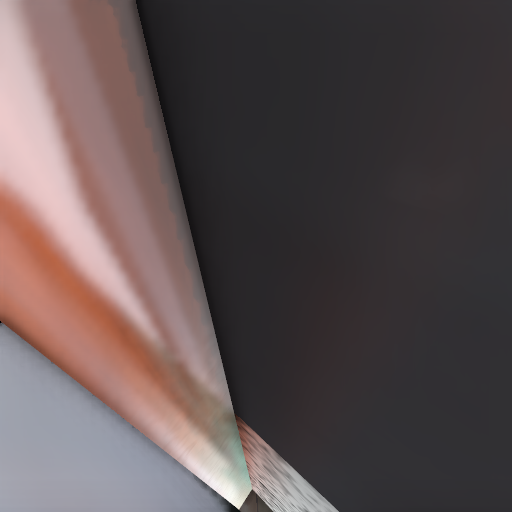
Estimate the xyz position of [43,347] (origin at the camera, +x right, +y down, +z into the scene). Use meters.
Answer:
(-0.104, 0.045, 0.135)

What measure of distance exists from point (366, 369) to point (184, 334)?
148mm

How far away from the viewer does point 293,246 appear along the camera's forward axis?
12.3 cm

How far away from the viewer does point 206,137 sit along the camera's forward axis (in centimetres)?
11.9

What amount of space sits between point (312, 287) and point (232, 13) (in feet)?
0.346

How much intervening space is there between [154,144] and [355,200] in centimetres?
9.9

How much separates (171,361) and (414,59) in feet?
0.802

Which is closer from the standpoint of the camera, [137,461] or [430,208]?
[430,208]

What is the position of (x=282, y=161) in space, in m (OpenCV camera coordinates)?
(0.010, -0.034, 0.100)

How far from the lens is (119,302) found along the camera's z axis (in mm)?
161

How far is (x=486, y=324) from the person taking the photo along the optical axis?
3.36 inches

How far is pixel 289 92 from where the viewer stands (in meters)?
0.084

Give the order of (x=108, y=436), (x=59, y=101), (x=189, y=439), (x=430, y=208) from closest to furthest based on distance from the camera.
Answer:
(x=430, y=208), (x=59, y=101), (x=108, y=436), (x=189, y=439)

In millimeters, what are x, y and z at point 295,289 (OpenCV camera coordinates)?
(20, 17, 141)

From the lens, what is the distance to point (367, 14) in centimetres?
6.2

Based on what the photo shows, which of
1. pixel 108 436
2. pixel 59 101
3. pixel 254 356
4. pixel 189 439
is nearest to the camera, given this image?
pixel 59 101

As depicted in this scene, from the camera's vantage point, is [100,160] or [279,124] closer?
[279,124]

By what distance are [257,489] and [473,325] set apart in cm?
145.8

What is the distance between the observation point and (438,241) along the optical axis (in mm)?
80

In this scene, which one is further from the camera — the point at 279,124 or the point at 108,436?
the point at 108,436

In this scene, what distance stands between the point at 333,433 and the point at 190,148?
9.25 inches

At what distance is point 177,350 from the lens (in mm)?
235

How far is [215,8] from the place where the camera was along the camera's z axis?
0.084 meters
